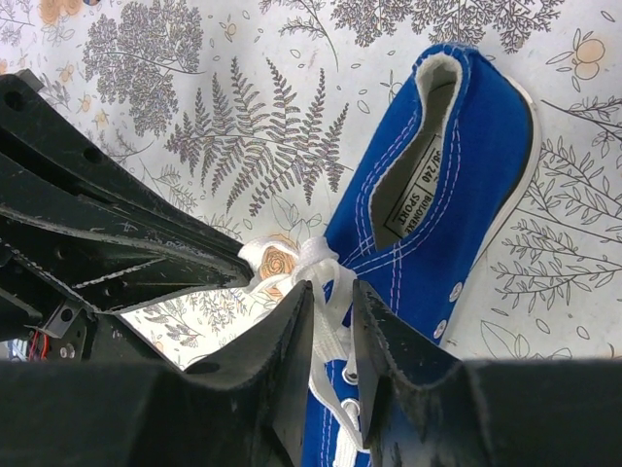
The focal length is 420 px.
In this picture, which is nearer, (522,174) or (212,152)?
(522,174)

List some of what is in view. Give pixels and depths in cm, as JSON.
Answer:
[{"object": "small white crossing", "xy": [312, 261], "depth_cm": 15.9}]

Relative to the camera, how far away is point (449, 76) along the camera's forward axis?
0.126m

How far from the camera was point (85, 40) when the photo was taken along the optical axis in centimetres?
38.3

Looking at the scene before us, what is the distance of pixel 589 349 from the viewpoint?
0.557ft

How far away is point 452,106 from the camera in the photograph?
12.7 cm

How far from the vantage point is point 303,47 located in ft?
0.819

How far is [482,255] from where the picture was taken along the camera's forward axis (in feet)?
0.637

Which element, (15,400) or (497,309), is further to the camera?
(497,309)

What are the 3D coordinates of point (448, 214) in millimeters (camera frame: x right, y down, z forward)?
(48, -7, 144)

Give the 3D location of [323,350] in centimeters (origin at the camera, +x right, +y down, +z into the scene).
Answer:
(0.5, 4.6, 16.3)

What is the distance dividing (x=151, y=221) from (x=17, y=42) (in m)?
0.416

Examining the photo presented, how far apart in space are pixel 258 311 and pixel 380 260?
5.19 inches

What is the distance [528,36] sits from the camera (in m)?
0.181

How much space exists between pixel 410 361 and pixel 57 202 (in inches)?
5.99

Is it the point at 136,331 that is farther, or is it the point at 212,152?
the point at 136,331

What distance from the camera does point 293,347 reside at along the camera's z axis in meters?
0.098

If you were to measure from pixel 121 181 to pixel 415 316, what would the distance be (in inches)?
5.28
